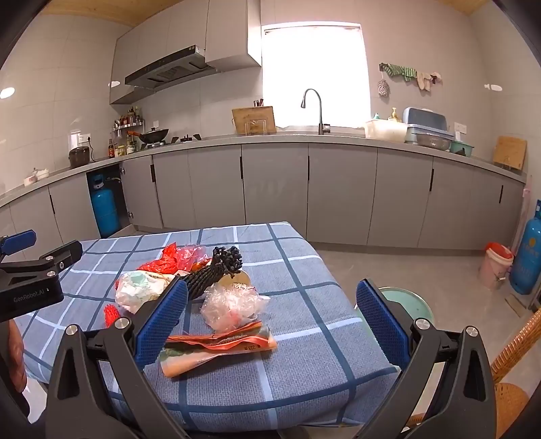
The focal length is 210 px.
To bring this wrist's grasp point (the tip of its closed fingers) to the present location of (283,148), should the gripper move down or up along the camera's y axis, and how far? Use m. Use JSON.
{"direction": "up", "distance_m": 0.477}

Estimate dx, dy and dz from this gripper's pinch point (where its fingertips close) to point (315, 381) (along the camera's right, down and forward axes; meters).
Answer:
(0.054, 0.158, 0.067)

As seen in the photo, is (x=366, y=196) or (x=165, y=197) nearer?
(x=366, y=196)

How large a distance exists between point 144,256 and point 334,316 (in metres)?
0.475

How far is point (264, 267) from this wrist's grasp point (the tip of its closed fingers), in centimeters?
31.8

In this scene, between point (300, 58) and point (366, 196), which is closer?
point (366, 196)

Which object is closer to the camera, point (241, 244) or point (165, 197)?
point (241, 244)

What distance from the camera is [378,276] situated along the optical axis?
1.109 metres

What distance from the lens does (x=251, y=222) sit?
4.752 feet

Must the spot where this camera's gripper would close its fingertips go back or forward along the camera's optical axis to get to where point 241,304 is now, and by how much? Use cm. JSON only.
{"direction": "forward", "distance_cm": 14.0}

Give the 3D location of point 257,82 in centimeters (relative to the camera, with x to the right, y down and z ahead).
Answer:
(-12.5, -123.7, 155.0)

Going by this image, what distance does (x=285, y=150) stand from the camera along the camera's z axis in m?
1.206

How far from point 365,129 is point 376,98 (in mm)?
457

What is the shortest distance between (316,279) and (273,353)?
0.187m

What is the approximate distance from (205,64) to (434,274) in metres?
2.479

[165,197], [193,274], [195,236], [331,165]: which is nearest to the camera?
[193,274]

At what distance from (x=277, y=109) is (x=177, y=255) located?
5.379 feet

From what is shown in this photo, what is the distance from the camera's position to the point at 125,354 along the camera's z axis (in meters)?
0.046

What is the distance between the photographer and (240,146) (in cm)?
125.8

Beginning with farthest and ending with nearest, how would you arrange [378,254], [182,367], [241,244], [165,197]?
[165,197] → [378,254] → [241,244] → [182,367]

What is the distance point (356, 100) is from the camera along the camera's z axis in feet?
4.663

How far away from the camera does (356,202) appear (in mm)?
1218

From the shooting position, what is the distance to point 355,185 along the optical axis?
117.9 centimetres

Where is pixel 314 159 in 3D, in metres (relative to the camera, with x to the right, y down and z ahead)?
(0.257, -0.372, 1.182)

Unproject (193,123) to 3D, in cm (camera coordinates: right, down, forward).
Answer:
(-77.2, -98.7, 182.1)

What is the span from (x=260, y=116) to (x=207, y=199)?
798 millimetres

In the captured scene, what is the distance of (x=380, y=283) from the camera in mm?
1049
